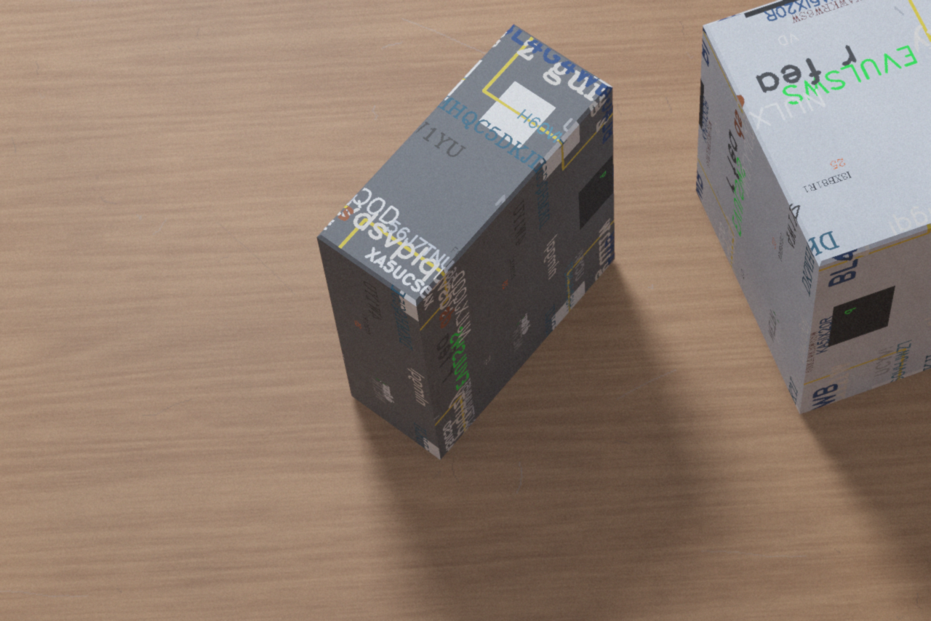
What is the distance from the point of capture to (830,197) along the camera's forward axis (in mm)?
586

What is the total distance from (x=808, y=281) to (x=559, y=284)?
0.247 feet

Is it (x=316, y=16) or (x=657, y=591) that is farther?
(x=316, y=16)

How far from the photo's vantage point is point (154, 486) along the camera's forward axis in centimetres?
64.8

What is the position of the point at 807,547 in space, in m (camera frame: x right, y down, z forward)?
(0.082, 0.057, 0.631)

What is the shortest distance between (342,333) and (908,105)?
0.14 meters

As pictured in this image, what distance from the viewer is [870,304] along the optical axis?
1.986 feet

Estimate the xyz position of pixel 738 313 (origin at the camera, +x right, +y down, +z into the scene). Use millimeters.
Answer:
(69, 1, 661)

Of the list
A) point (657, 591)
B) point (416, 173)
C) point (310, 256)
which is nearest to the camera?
point (416, 173)

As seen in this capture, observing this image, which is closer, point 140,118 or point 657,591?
point 657,591

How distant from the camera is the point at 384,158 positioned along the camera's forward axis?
688 mm

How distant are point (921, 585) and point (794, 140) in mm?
114

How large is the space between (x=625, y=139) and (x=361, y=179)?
70mm

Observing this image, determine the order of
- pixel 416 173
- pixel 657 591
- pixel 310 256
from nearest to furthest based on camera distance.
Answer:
pixel 416 173 → pixel 657 591 → pixel 310 256

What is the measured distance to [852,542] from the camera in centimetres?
63.1

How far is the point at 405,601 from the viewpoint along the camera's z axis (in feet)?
2.07

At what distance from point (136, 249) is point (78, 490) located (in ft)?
0.22

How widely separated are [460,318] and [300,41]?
13.6 cm

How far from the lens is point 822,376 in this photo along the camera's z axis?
2.071 feet

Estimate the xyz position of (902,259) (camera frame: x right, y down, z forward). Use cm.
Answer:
(9.8, -1.1, 59.1)

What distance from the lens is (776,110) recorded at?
597 millimetres

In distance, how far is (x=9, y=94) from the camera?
70.4cm

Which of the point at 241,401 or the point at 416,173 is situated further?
the point at 241,401
